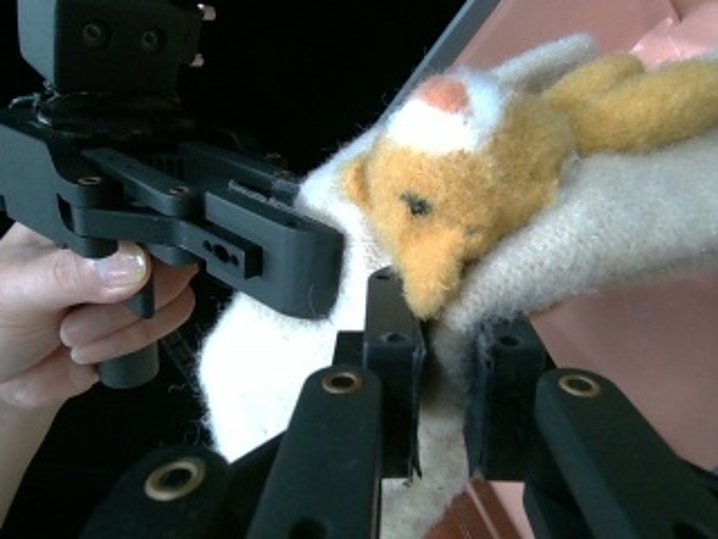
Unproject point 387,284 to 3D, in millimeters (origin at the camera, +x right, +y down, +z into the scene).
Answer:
(6, 3, 110)

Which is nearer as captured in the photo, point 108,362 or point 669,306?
point 669,306

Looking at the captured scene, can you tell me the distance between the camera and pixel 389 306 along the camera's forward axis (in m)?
0.087

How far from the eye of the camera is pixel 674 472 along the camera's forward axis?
4.9cm

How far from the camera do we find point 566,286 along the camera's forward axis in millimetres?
85

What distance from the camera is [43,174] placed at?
0.146m

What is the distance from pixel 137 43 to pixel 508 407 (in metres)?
0.175

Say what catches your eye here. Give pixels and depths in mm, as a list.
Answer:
- cuff [449,371]: 87 mm

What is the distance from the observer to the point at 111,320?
7.28 inches

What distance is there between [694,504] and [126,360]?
8.22 inches

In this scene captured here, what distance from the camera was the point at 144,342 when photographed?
0.202m

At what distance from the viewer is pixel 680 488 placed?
0.047 m

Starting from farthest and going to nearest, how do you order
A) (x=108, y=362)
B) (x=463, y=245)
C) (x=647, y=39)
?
1. (x=647, y=39)
2. (x=108, y=362)
3. (x=463, y=245)

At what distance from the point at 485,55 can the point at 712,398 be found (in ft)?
0.545

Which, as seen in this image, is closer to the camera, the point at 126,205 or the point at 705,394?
the point at 126,205

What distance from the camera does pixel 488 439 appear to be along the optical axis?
76 millimetres

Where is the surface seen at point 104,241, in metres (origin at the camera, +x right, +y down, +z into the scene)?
(-0.073, -0.008, 0.143)

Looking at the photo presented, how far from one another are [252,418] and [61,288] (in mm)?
75
